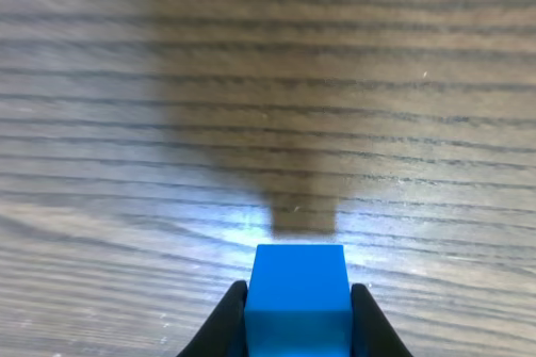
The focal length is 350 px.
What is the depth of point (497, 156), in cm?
12.2
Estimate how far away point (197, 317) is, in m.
0.152
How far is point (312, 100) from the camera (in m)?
0.113
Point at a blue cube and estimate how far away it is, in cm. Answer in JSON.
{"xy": [298, 305], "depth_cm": 8.3}
